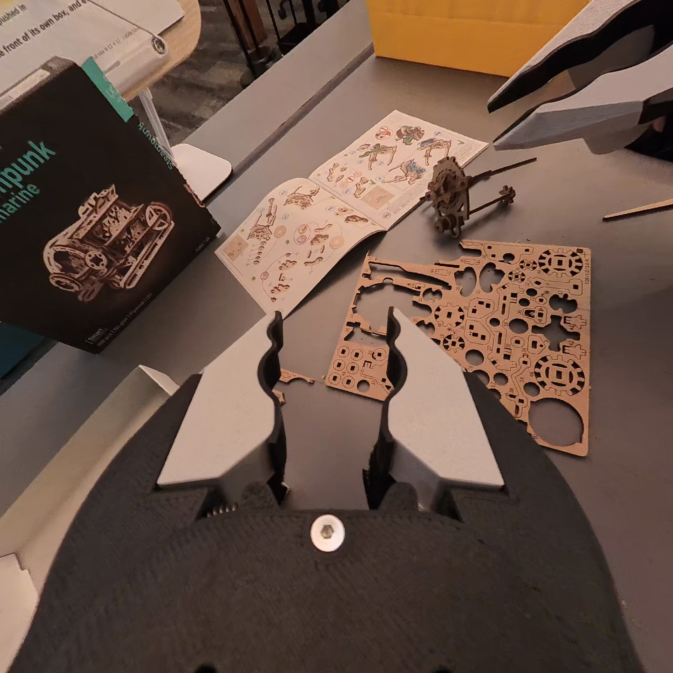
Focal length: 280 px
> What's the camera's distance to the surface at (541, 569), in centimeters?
4.9
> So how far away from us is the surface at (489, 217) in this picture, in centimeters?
27.1
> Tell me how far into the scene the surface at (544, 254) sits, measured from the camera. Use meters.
0.238
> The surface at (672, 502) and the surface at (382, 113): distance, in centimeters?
46.8
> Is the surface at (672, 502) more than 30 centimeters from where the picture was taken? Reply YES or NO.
NO
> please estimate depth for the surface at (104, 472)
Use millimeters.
64
